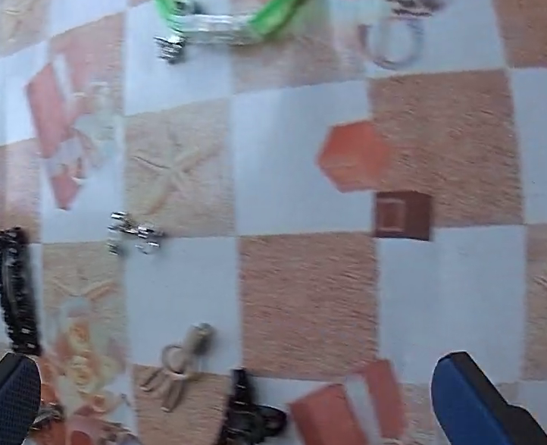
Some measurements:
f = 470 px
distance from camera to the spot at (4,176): 10.5 inches
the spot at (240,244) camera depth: 8.4 inches
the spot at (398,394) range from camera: 7.4 inches
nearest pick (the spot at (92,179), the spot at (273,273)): the spot at (273,273)
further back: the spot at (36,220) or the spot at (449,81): the spot at (36,220)
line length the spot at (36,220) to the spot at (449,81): 9.4 inches
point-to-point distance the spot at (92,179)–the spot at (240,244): 3.7 inches
